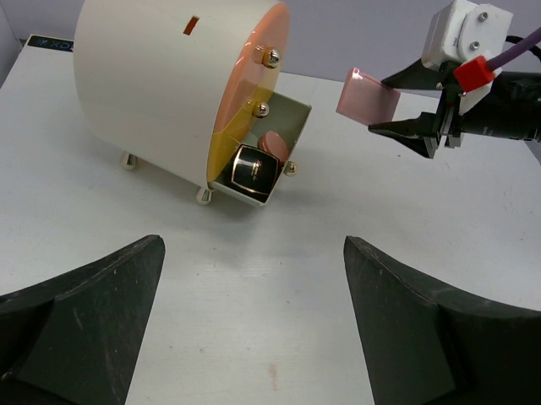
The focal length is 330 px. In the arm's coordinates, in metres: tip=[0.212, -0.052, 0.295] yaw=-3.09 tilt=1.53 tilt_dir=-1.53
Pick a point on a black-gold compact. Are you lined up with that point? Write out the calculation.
Black-gold compact: at (256, 169)
Going straight down, the gripper lands at: (195, 368)
Gap right in the picture ≈ 0.045 m
Gap up in the picture ≈ 0.241 m
Picture right, in the arm's axes = (cos(yaw), sin(yaw)) = (cos(-3.09), sin(-3.09)) = (-0.999, -0.052)
Picture up, in the arm's axes = (-sin(yaw), cos(yaw)) = (0.052, -0.999)
Move = gap right × picture right + gap up × picture up = 0.045 × (-0.999, -0.052) + 0.241 × (0.052, -0.999) = (-0.032, -0.243) m
Target = tip + move = (0.212, -0.052) + (-0.032, -0.243) = (0.180, -0.295) m
Length of the move = √((-0.032)² + (-0.243)²) = 0.245 m
Lined up (within 0.02 m)? 0.245 ≥ 0.02, so no
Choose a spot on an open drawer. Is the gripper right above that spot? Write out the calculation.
Open drawer: at (290, 122)
Going straight down, the gripper lands at: (195, 368)
Gap right in the picture ≈ 0.096 m
Gap up in the picture ≈ 0.347 m
Picture right, in the arm's axes = (cos(yaw), sin(yaw)) = (cos(-3.09), sin(-3.09)) = (-0.999, -0.052)
Picture up, in the arm's axes = (-sin(yaw), cos(yaw)) = (0.052, -0.999)
Move = gap right × picture right + gap up × picture up = 0.096 × (-0.999, -0.052) + 0.347 × (0.052, -0.999) = (-0.078, -0.352) m
Target = tip + move = (0.212, -0.052) + (-0.078, -0.352) = (0.134, -0.404) m
Length of the move = √((-0.078)² + (-0.352)²) = 0.361 m
Lined up (within 0.02 m)? 0.361 ≥ 0.02, so no
